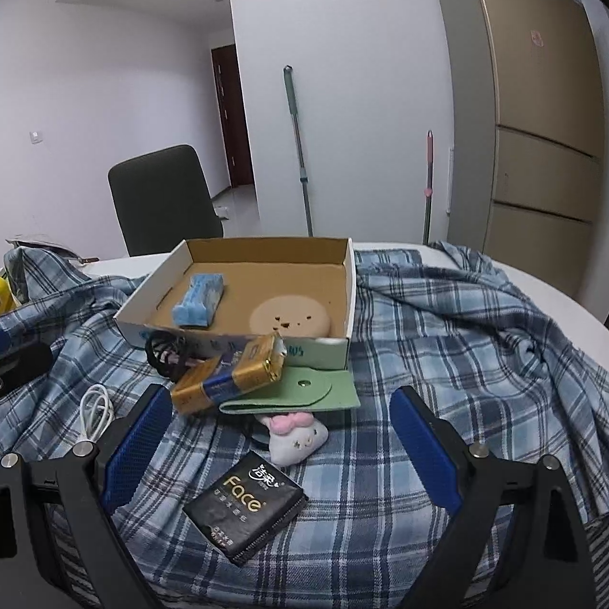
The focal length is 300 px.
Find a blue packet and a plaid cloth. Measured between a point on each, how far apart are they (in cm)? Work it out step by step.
Blue packet: pixel (201, 305), depth ≈ 30.7 cm
Plaid cloth: pixel (448, 351), depth ≈ 25.2 cm
Difference across the image ≈ 25.3 cm
Depth difference = 30.7 − 25.2 = 5.5 cm
Total distance = √(difference across the image² + depth difference²) = √(25.3² + 5.5²) = 25.9 cm
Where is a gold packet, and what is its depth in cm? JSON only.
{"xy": [227, 375], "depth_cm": 19.1}
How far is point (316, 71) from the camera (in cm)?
97.1
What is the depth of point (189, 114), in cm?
274.2
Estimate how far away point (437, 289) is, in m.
0.289
